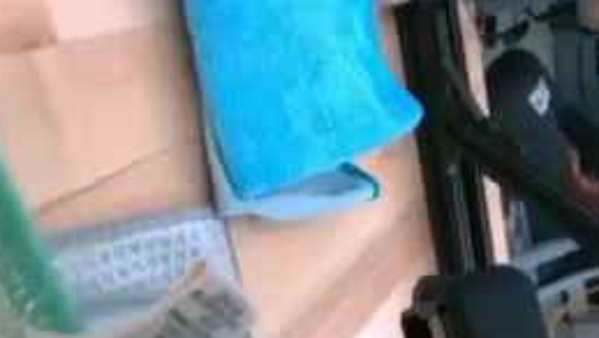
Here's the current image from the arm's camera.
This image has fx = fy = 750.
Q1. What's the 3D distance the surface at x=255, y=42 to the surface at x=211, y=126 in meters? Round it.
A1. It's about 0.04 metres.

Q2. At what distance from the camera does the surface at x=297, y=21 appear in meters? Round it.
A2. It's 0.31 metres away.

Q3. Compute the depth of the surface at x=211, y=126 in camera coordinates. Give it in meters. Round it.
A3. About 0.30 metres.

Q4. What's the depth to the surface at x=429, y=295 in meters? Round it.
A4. Approximately 0.24 metres.

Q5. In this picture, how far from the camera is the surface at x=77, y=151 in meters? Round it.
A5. Roughly 0.24 metres from the viewpoint.

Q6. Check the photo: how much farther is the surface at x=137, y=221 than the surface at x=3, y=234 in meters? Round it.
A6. It's 0.05 metres deeper.

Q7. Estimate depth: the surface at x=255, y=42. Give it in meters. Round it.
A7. Roughly 0.29 metres from the viewpoint.

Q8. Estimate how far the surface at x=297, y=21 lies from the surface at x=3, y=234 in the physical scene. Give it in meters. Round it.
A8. Approximately 0.15 metres.

